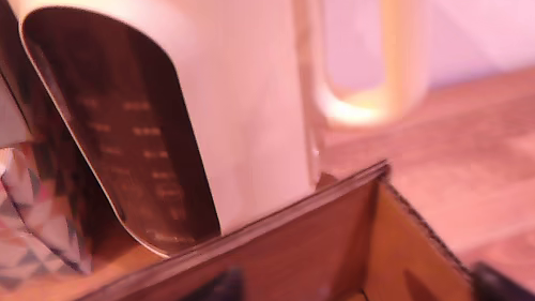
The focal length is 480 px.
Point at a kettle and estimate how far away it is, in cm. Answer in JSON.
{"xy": [170, 24], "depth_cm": 20.6}
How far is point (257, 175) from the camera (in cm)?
29.8
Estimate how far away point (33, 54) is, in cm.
22.1
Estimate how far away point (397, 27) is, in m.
0.25
